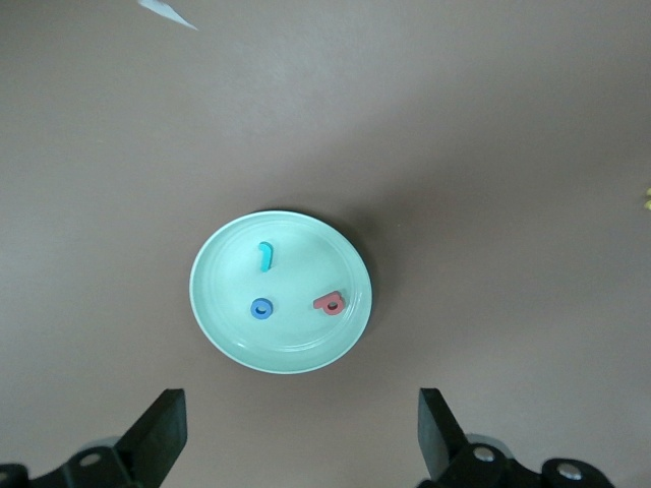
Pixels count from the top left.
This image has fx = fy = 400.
A string stretched from the green plate at pixel <306, 250> to the spot at <387, 441> would measure 28.9 cm.
Looking through the camera, the green plate at pixel <306, 250> is about 42.2 cm away.
Relative to the camera, the spot at <43, 458> sits at a depth of 53.4 cm.
In camera coordinates, the spot at <251, 35> has a depth of 36.1 cm.
The direct distance between the spot at <175, 19> and the spot at <251, 35> works out to 7.0 cm.
Along the camera's viewing axis, the spot at <175, 19> is 35.6 cm out.
